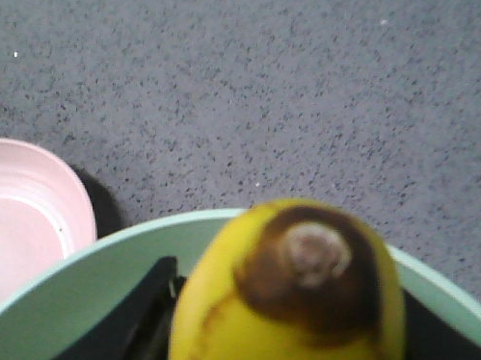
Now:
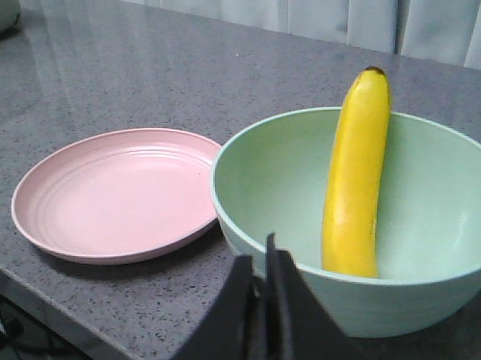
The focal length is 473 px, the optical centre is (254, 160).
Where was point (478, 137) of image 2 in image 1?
out of view
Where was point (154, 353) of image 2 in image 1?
out of view
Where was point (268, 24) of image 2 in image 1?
out of view
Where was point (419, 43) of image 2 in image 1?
out of view
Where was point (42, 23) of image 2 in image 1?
out of view
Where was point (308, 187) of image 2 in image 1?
hidden
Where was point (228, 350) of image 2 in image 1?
on the gripper
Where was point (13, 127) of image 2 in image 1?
out of view
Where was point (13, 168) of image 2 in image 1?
out of view
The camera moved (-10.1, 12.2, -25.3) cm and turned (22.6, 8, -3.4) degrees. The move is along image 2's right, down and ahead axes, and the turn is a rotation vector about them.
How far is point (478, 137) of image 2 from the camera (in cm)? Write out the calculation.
Same point in image 1: out of view, so can't triangulate
Depth by eye ≈ 54.7 cm
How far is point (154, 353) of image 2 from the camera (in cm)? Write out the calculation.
Same point in image 1: out of view, so can't triangulate
Depth by eye ≈ 31.1 cm
